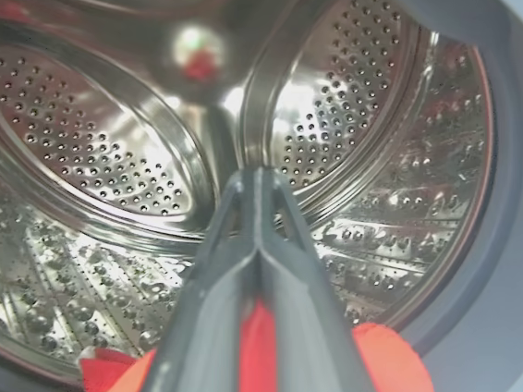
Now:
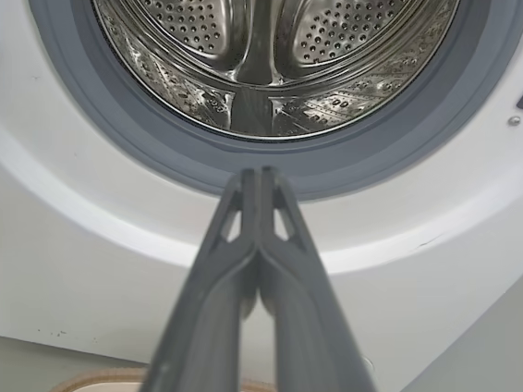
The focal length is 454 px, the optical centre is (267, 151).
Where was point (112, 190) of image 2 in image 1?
out of view
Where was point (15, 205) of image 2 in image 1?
out of view
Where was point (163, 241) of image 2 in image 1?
out of view
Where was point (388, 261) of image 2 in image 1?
out of view
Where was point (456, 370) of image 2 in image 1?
out of view
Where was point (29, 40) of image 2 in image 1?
out of view
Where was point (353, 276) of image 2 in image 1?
out of view
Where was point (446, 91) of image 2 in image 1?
out of view
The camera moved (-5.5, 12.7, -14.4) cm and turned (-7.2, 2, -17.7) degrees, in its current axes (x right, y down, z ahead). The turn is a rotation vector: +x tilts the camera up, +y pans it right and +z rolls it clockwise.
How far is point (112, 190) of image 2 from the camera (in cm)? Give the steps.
In image 1: out of view, so can't triangulate
Estimated depth ~ 40.2 cm
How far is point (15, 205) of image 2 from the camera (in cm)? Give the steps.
In image 1: out of view, so can't triangulate
Estimated depth ~ 38.9 cm
